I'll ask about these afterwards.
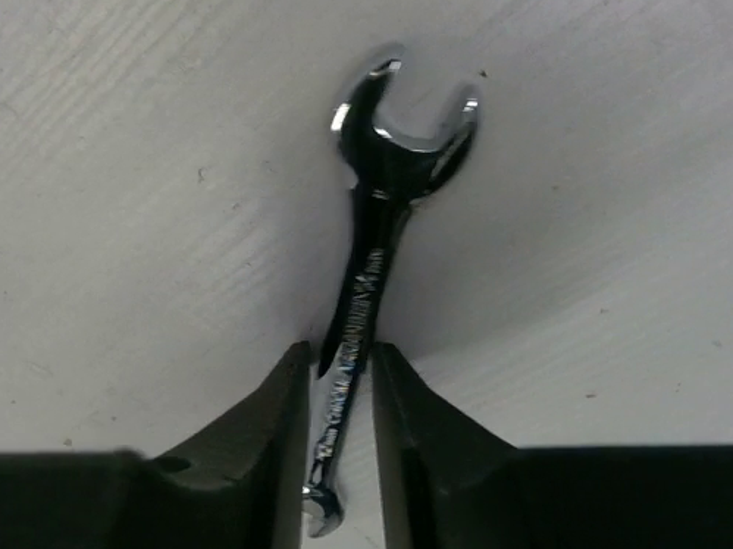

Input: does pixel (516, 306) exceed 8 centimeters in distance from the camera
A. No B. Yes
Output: B. Yes
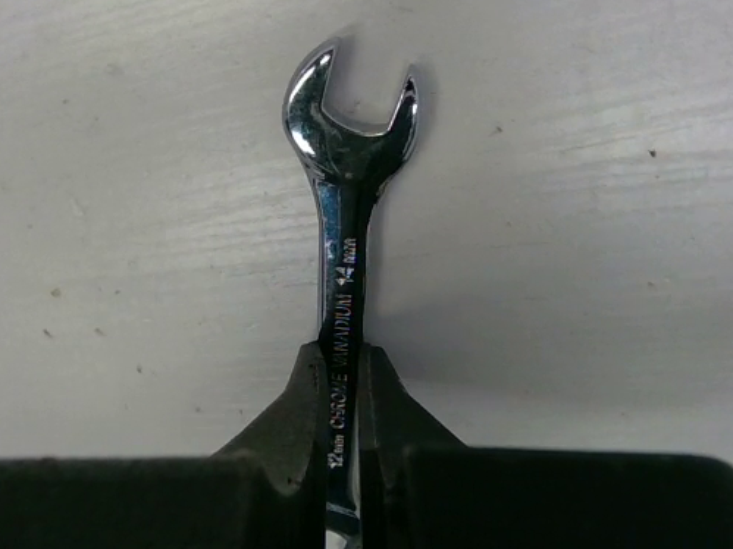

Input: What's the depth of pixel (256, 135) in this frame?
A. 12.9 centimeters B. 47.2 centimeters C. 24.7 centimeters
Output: A. 12.9 centimeters
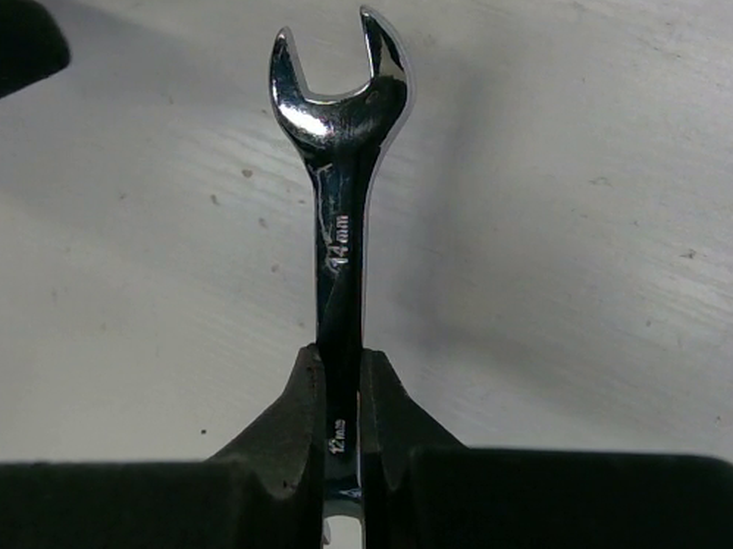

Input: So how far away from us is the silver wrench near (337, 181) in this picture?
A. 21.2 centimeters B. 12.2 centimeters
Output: B. 12.2 centimeters
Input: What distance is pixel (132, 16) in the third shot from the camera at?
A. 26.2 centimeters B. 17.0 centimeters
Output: B. 17.0 centimeters
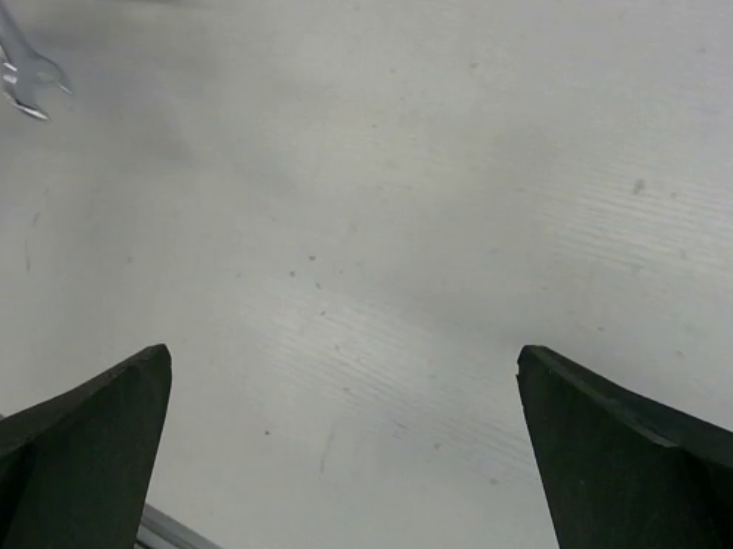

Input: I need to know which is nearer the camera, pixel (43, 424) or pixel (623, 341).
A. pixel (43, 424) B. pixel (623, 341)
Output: A. pixel (43, 424)
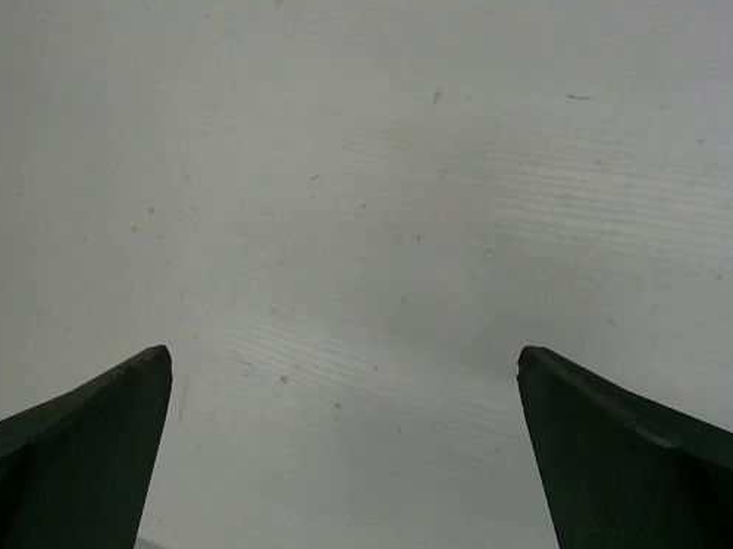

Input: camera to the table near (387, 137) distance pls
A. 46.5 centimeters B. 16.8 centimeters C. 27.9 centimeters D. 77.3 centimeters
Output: C. 27.9 centimeters
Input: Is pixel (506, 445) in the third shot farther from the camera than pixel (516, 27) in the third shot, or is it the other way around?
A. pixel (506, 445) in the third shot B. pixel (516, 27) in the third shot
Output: A. pixel (506, 445) in the third shot
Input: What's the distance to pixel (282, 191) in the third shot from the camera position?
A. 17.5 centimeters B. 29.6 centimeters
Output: A. 17.5 centimeters
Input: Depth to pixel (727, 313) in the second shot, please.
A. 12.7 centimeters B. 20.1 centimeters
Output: A. 12.7 centimeters
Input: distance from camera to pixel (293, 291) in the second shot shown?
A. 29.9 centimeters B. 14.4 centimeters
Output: B. 14.4 centimeters
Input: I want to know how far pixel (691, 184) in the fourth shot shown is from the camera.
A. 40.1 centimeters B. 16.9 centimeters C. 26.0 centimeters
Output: C. 26.0 centimeters
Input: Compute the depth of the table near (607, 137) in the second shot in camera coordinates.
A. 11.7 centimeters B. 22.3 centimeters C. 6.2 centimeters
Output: A. 11.7 centimeters
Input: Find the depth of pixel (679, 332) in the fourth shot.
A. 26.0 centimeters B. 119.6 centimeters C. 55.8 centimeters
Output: A. 26.0 centimeters
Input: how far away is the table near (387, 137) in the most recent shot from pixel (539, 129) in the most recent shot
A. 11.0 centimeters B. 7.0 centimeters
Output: B. 7.0 centimeters
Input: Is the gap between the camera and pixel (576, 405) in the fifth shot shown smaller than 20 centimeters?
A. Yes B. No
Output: A. Yes
